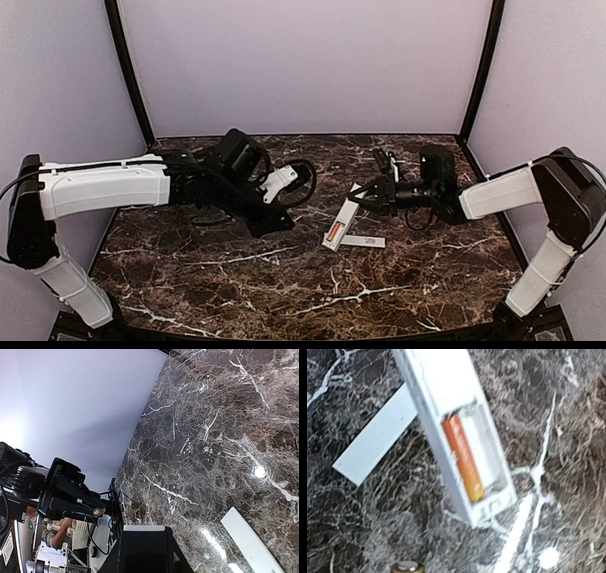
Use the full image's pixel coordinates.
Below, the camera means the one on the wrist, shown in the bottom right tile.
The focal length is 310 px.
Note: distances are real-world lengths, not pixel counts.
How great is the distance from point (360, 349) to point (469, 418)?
0.193 metres

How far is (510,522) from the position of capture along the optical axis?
0.272 m

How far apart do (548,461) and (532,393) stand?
0.250 feet

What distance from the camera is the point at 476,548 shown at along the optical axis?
256 millimetres

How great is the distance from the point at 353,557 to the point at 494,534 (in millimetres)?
119

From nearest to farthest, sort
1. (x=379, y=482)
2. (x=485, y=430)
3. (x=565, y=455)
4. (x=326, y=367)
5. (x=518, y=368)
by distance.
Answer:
(x=485, y=430), (x=379, y=482), (x=326, y=367), (x=565, y=455), (x=518, y=368)

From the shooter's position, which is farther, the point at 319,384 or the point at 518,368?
the point at 518,368

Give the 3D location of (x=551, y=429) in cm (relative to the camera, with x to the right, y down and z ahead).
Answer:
(10.0, -3.3, 31.6)

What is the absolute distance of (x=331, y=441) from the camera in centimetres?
25.2

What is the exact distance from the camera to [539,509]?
28.3 cm

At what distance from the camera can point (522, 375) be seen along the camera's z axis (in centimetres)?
33.0

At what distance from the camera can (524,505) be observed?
0.281 metres

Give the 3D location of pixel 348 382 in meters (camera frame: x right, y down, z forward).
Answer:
(-0.099, -0.075, 0.274)

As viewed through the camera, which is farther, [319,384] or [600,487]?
[600,487]

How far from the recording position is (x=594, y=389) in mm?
356

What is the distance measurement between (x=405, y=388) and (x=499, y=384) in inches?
3.88

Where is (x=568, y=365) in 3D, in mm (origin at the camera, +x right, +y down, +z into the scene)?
(139, -115, 356)

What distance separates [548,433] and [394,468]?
16.1 cm

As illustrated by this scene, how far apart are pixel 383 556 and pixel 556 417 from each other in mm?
222

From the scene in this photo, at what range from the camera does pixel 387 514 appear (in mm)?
246

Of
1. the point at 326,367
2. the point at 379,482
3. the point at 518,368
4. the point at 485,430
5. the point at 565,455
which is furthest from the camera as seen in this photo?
the point at 518,368

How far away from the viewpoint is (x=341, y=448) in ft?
0.828
